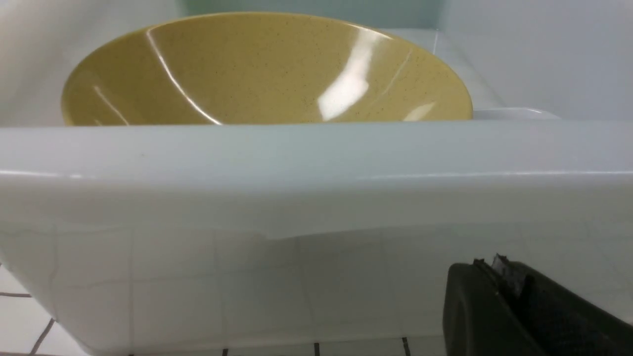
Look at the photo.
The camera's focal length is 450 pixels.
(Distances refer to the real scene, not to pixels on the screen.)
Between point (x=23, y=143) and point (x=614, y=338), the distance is 0.149 meters.
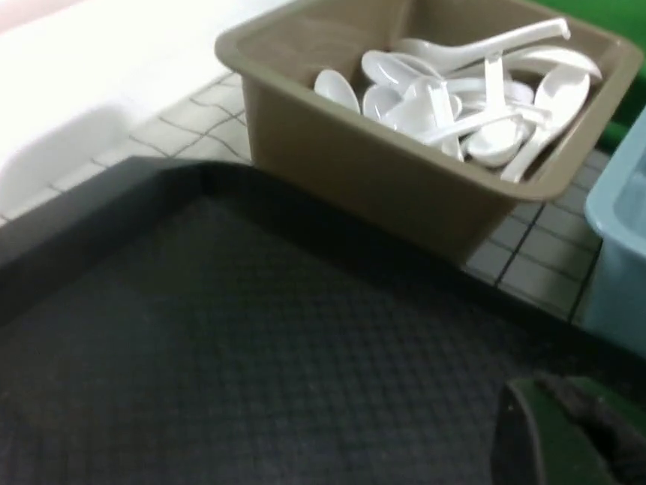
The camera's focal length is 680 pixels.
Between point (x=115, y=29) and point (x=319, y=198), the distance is 0.177 meters.
